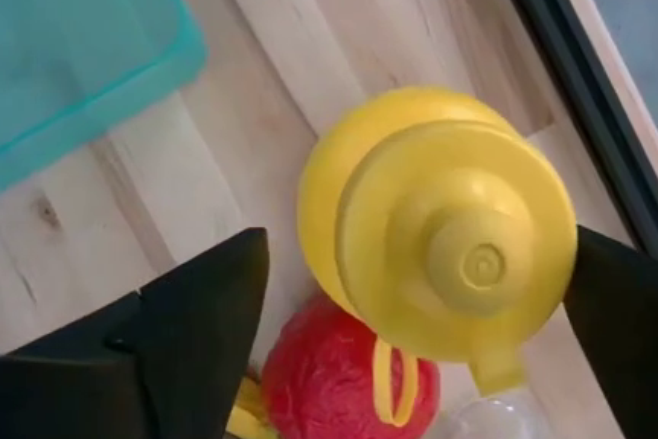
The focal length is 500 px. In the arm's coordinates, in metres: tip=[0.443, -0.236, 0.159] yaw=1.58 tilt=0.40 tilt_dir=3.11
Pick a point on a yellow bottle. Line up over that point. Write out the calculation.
Yellow bottle: at (436, 212)
Where the gripper would land: (423, 253)
Gap right in the picture: about -0.001 m
Gap up in the picture: about 0.010 m
Picture right, in the arm's axes = (cos(yaw), sin(yaw)) = (cos(1.58), sin(1.58)) = (-0.009, 1.000)
Picture up, in the arm's axes = (-sin(yaw), cos(yaw)) = (-1.000, -0.009)
Move = gap right * picture right + gap up * picture up = -0.001 * (-0.009, 1.000) + 0.010 * (-1.000, -0.009) = (-0.010, -0.001) m
Goal = tip + move = (0.443, -0.236) + (-0.010, -0.001) = (0.433, -0.237) m
Length of the move = sqrt((-0.010)^2 + (-0.001)^2) = 0.010 m
Lined up before moving (within 0.02 m)? 0.010 < 0.02, so yes
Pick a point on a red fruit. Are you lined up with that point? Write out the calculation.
Red fruit: at (319, 362)
Where the gripper would land: (423, 253)
Gap right in the picture: about -0.033 m
Gap up in the picture: about -0.057 m
Picture right, in the arm's axes = (cos(yaw), sin(yaw)) = (cos(1.58), sin(1.58)) = (-0.009, 1.000)
Picture up, in the arm's axes = (-sin(yaw), cos(yaw)) = (-1.000, -0.009)
Move = gap right * picture right + gap up * picture up = -0.033 * (-0.009, 1.000) + (-0.057) * (-1.000, -0.009) = (0.057, -0.032) m
Goal = tip + move = (0.443, -0.236) + (0.057, -0.032) = (0.500, -0.268) m
Length of the move = sqrt(0.057^2 + (-0.032)^2) = 0.065 m
Lined up (within 0.02 m)? 0.065 >= 0.02, so no
